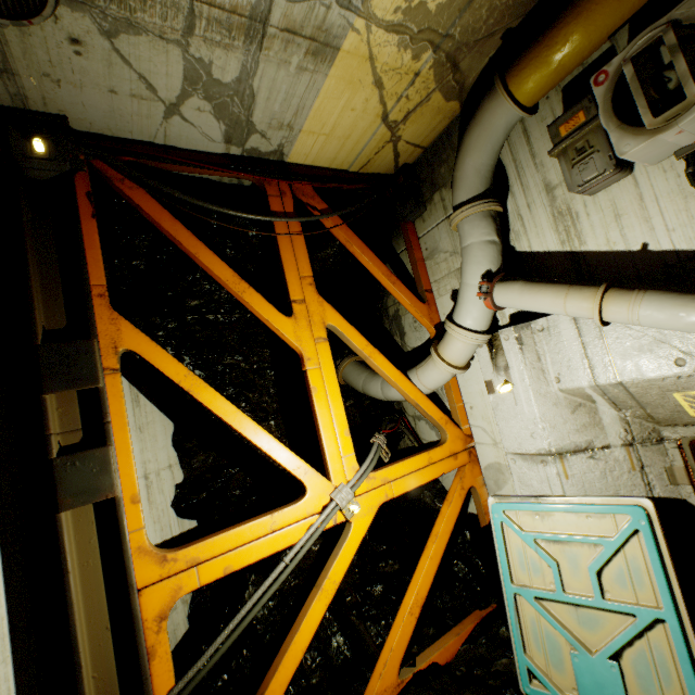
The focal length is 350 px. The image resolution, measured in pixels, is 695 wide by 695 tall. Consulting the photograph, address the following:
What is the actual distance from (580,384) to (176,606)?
18.5 ft

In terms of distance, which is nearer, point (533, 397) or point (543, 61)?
point (543, 61)

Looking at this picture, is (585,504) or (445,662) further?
(445,662)

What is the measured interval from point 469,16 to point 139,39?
3.19 m

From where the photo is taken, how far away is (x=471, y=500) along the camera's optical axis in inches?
228

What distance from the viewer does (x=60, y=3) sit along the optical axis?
2686 millimetres

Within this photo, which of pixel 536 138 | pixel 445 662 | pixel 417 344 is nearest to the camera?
pixel 536 138

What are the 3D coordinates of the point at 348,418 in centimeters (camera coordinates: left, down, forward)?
(-1, 135, 661)

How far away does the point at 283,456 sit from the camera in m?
4.07

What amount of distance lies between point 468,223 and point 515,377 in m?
2.00

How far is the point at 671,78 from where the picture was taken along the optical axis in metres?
2.71

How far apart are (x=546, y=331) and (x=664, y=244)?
1.28 m

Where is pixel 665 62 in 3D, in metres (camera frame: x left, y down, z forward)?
(-2.51, -2.25, 2.75)

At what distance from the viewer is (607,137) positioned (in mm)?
3236

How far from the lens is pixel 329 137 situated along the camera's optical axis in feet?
15.6

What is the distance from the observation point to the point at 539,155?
13.5ft

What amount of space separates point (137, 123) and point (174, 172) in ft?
2.82

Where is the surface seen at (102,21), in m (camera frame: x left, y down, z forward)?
(2.01, -2.69, 2.86)

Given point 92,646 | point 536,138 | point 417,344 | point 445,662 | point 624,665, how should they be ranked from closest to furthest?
point 92,646, point 624,665, point 536,138, point 445,662, point 417,344

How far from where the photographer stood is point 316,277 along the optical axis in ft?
19.1

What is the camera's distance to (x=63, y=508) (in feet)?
9.88

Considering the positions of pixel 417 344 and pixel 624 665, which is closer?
pixel 624 665

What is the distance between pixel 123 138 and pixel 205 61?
4.62 feet
